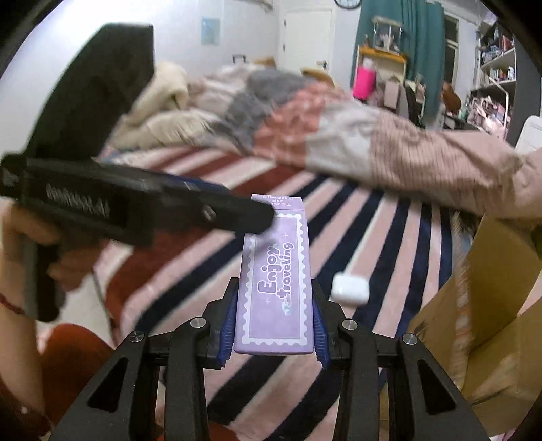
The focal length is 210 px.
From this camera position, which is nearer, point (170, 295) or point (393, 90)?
point (170, 295)

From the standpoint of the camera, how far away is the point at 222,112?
0.602 m

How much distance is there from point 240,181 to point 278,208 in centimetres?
35.8

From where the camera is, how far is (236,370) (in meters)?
0.189

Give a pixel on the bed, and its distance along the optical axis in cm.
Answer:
(389, 230), 36.6 cm

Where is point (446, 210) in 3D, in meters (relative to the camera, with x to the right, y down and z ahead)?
(0.507, -0.058, 0.437)

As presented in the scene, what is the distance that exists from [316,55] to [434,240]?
10.313 feet

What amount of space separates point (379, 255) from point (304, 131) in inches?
14.23

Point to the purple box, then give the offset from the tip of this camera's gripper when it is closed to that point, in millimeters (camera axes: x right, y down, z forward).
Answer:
(276, 270), offset (2, -16, -24)

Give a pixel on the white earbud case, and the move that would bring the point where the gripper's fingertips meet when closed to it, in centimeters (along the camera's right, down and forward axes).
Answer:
(350, 288), offset (10.2, 3.7, 11.9)

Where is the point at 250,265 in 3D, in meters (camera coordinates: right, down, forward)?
(-0.010, 0.018, 0.106)

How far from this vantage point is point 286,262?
10.7 cm

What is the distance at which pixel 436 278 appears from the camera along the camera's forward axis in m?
0.277

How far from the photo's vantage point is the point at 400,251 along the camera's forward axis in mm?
325

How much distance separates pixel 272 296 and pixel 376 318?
0.214 metres

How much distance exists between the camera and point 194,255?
0.301 meters

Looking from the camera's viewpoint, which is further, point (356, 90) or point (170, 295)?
point (356, 90)

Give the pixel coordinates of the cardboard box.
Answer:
(487, 299)

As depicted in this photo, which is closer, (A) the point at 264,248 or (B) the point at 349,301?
(A) the point at 264,248

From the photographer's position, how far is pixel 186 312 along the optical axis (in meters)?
0.234

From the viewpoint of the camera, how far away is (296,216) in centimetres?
12.4
